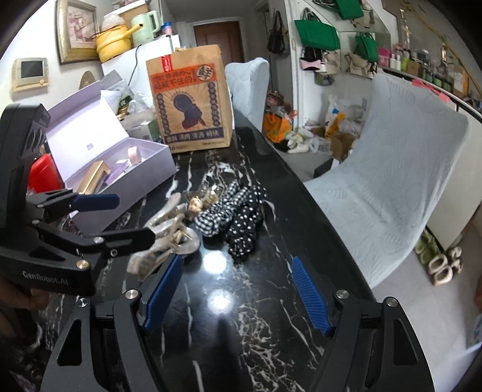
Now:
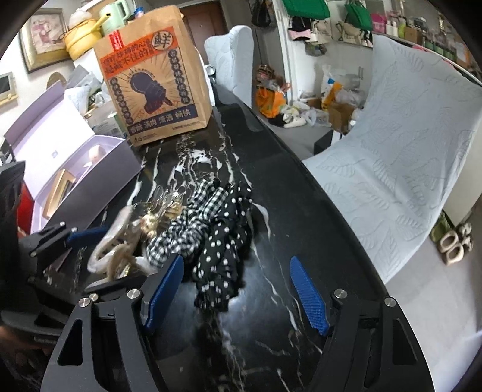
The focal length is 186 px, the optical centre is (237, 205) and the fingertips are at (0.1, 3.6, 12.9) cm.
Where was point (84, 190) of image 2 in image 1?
[129, 180]
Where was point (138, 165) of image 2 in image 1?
[174, 168]
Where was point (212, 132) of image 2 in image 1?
[233, 151]
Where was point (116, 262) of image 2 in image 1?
[171, 230]
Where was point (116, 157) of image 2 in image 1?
[161, 158]
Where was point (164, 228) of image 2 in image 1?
[207, 208]
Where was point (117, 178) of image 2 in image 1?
[158, 175]
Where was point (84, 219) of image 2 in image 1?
[124, 204]
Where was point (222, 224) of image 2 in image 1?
[247, 206]
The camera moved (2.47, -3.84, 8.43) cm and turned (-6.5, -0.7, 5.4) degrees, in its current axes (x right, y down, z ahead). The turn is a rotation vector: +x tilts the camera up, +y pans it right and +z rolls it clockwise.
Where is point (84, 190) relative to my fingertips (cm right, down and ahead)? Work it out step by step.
In image 1: (129, 180)
Lens distortion: too large to triangulate
Depth by eye ≈ 18.7 cm
Right of the camera ≈ -20.6 cm
Down from the camera ≈ -2.1 cm
Offset = (right, down, depth) − fingertips = (-20.6, -2.1, 18.7) − (0.1, 3.6, 12.9) = (-20.7, -5.7, 5.8) cm
Between the fingers? no
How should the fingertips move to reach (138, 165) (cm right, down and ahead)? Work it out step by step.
In image 1: (174, 168)
Lens distortion: too large to triangulate
Depth by eye ≈ 25.1 cm
Right of the camera ≈ -15.1 cm
Down from the camera ≈ -6.2 cm
Offset = (right, down, depth) − fingertips = (-15.1, -6.2, 25.1) − (0.1, 3.6, 12.9) = (-15.2, -9.8, 12.2) cm
Between the fingers? no
